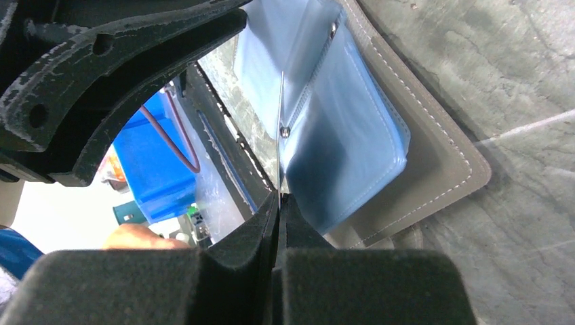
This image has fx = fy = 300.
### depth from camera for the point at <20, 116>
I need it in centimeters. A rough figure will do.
8cm

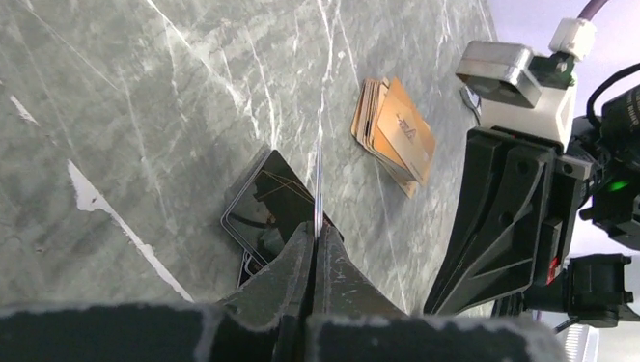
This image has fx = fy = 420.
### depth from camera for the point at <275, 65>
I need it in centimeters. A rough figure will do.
26cm

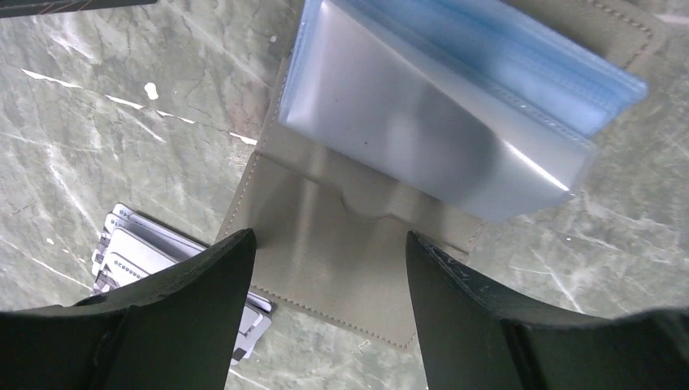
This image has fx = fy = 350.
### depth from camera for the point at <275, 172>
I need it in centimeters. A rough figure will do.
15cm

